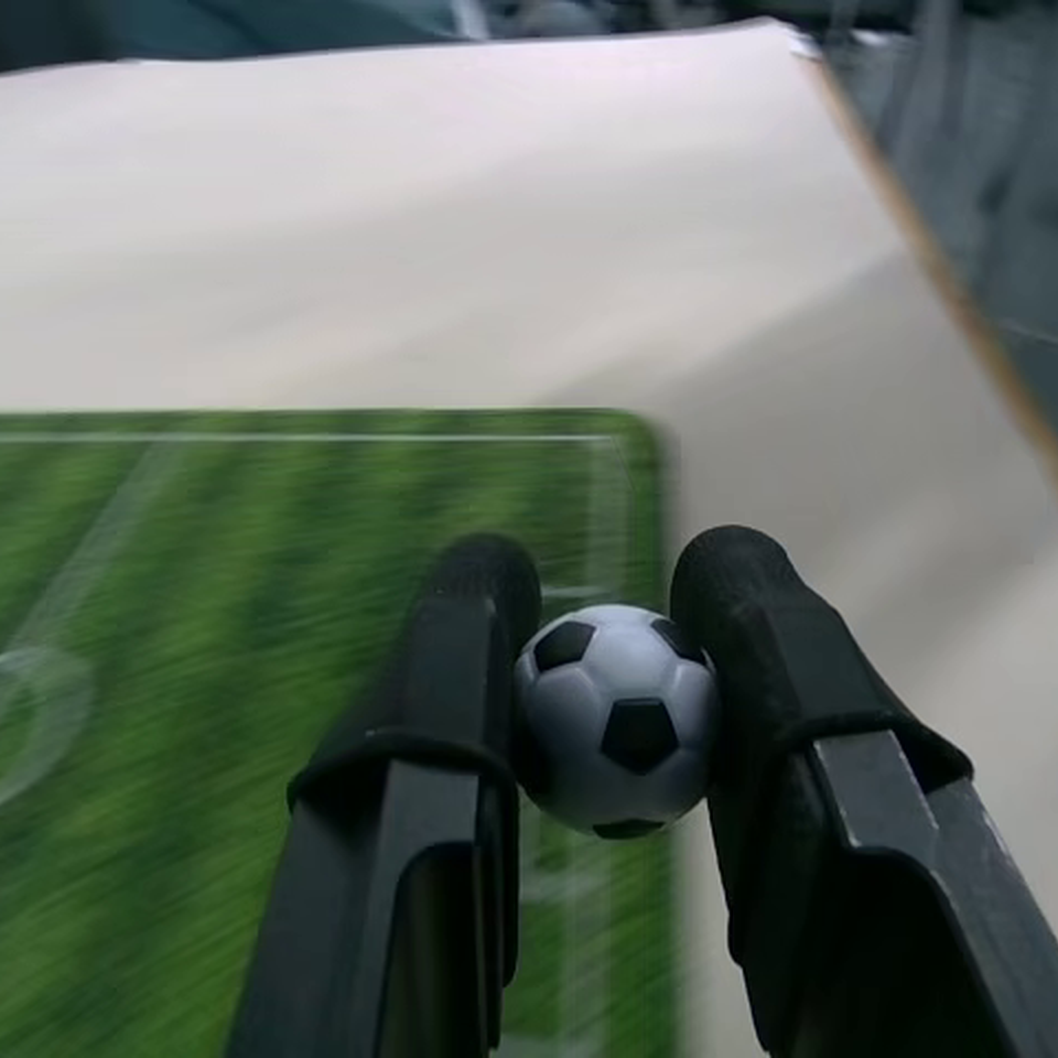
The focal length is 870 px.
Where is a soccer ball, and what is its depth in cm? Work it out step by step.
Location: (616, 688)
Endpoints: (616, 607), (616, 836)
Size in the image = 836 − 607 = 229 px
Physical size ≈ 2.2 cm
Depth = focal length × physical size / size in the image = 870 × 2.2 / 229 = 8.4 cm
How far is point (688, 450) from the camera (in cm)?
21.0
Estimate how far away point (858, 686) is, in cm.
6.8
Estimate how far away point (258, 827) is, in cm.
13.8
